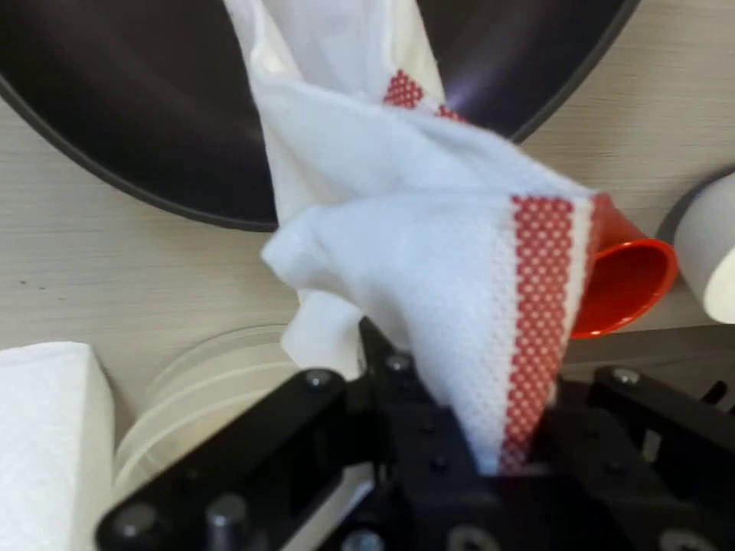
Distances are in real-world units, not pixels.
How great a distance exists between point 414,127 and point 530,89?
20.6cm

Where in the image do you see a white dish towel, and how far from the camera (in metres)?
(403, 238), 0.117 metres

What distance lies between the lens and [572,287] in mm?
106

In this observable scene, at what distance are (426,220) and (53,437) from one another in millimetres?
323

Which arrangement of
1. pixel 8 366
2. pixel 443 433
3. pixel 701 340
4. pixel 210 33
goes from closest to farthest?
1. pixel 443 433
2. pixel 210 33
3. pixel 8 366
4. pixel 701 340

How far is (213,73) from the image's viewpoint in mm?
305

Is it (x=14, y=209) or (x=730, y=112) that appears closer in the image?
(x=14, y=209)

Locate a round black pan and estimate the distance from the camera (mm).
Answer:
(150, 91), 300 mm

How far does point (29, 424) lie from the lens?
0.34 meters

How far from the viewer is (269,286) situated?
1.368ft

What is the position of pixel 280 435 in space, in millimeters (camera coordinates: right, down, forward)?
(-16, 29, 101)

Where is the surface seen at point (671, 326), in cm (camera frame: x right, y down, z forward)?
(30.2, 5.1, 59.0)

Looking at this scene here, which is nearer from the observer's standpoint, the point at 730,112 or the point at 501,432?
the point at 501,432

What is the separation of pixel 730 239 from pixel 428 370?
383 millimetres

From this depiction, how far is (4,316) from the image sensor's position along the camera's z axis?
1.224ft

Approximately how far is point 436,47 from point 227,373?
0.813 ft

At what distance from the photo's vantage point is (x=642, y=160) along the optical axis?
1.418 feet

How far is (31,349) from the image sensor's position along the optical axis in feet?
1.29

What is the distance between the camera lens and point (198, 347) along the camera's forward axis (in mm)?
434
